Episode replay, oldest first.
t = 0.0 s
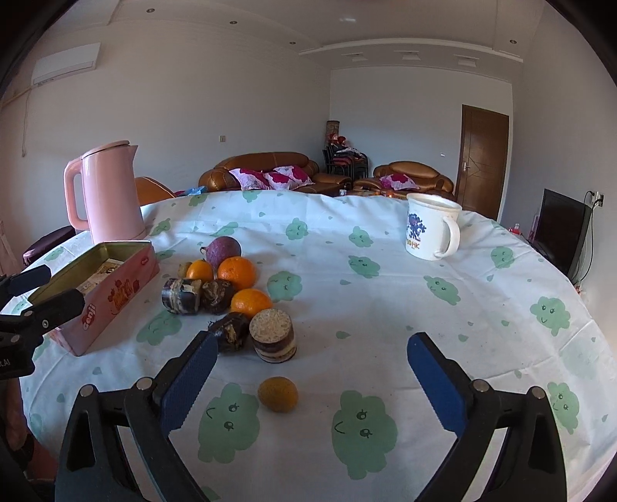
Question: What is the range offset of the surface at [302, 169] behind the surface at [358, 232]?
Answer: ~297.1 cm

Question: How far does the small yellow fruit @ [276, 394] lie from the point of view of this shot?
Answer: ~14.0 cm

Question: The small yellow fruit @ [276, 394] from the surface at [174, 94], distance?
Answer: ~300.9 cm

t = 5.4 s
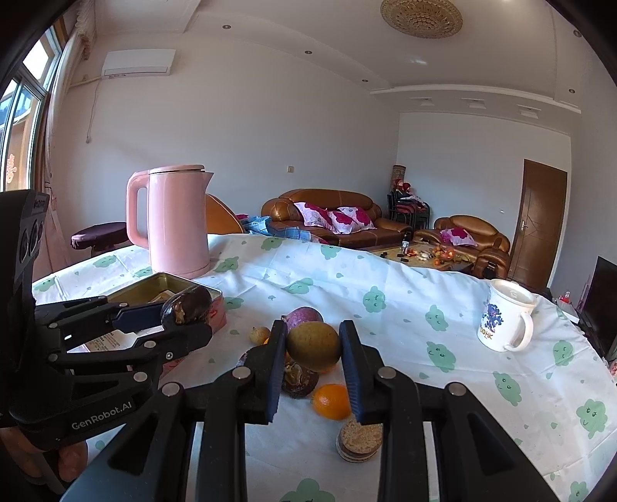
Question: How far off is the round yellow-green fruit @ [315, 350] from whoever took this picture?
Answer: ~10.5 cm

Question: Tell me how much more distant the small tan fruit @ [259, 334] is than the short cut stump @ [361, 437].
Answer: ~13.3 cm

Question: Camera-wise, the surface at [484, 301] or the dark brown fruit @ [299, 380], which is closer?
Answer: the dark brown fruit @ [299, 380]

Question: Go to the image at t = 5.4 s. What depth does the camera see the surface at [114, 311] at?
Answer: ~12.4 cm

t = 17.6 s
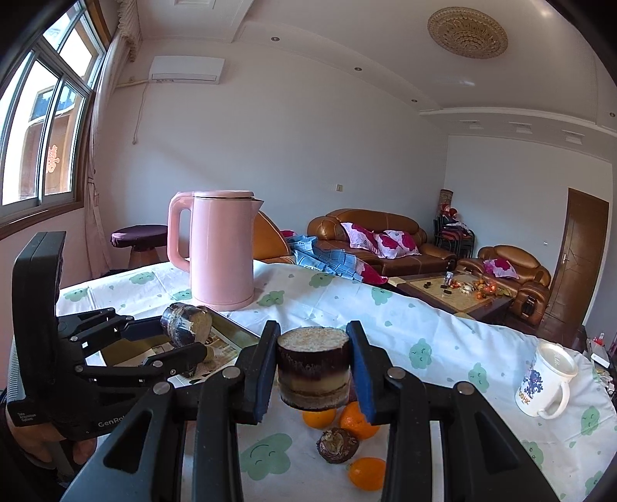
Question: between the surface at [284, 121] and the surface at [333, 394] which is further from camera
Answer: the surface at [284, 121]

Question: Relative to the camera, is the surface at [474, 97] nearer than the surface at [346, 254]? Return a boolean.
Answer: false

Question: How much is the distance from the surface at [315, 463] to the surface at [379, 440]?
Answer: ~7.8 cm

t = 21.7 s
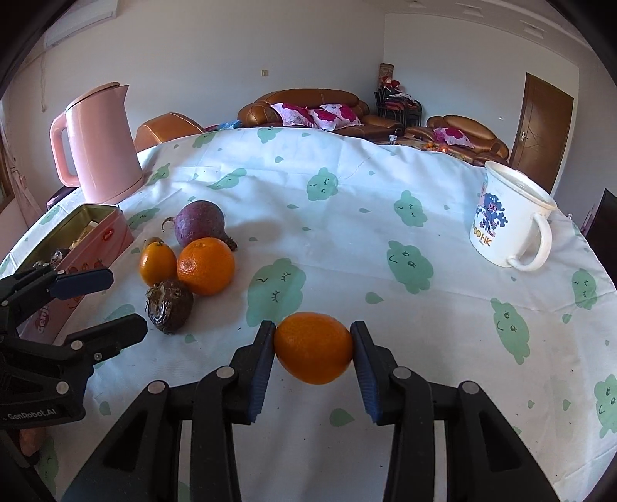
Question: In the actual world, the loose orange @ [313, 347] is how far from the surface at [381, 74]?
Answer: ~477.4 cm

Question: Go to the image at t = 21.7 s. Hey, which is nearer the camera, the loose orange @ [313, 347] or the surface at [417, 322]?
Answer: the loose orange @ [313, 347]

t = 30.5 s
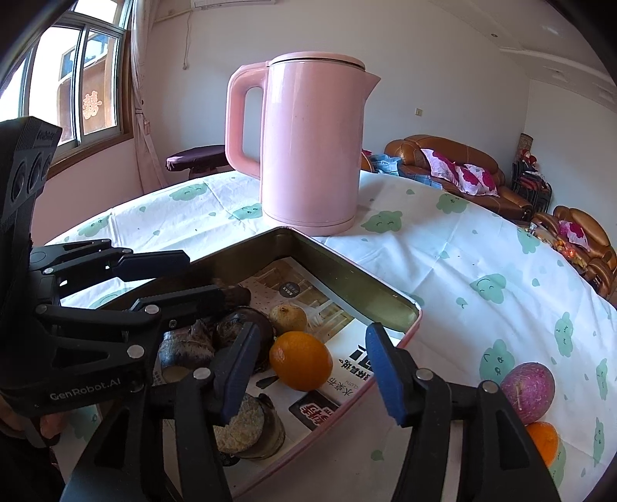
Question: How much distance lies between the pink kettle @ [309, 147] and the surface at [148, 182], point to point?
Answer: ~215.5 cm

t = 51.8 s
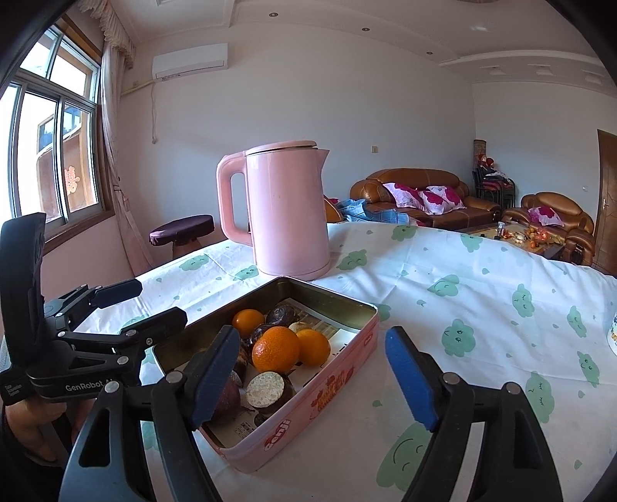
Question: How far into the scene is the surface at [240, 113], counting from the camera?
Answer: ~197.3 cm

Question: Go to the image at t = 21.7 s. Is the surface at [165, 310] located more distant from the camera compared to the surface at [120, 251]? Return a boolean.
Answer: false

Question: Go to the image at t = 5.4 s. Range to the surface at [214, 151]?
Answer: ~221.6 cm

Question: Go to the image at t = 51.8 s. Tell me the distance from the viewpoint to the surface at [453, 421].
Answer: ~5.1 cm

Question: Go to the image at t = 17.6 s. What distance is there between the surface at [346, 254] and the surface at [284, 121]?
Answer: ~178.6 cm

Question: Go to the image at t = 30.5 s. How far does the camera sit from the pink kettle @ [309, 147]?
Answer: ~24.4 cm

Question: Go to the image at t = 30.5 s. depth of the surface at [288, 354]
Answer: ~13.0 cm

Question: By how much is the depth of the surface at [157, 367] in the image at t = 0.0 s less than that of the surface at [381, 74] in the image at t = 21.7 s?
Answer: 292.6 cm

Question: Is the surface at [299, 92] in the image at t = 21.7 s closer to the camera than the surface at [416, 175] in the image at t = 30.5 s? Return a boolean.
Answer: false

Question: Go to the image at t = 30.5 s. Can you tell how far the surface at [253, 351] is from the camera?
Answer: ~10.0 cm

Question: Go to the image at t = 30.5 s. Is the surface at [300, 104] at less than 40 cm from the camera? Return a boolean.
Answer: true

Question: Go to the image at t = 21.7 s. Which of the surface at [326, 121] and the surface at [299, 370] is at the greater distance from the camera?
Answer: the surface at [326, 121]

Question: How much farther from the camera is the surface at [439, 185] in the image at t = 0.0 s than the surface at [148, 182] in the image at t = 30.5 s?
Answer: 142.1 cm

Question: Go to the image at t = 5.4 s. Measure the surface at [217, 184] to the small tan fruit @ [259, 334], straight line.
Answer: ~251.9 cm

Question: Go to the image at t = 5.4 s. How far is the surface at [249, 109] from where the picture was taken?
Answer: ~227.8 cm

